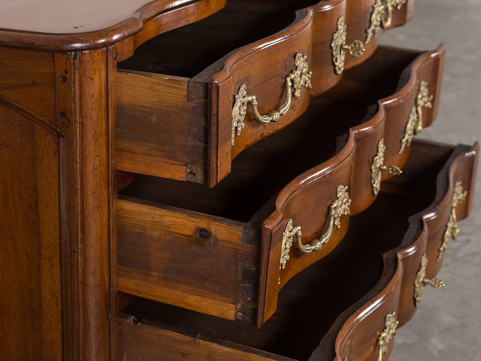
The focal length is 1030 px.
Guess how far the brass scroll ornament located at (324, 238) is from the lens.

Roughly 2.14 metres.

Work out how far pixel (135, 241) is from the camera's viewpoint.

Roughly 2.01 metres.

How far back from the lens is pixel (128, 224)?

Roughly 2.00 metres.

Give me the depth of pixel (297, 155).

Roughly 2.61 metres.

Distance from camera to pixel (183, 271): does it exceed 1 metre? Return a boolean.

True

Measure the brass scroll ornament located at (324, 238) to pixel (128, 224), straight line.

Roughly 0.42 metres.

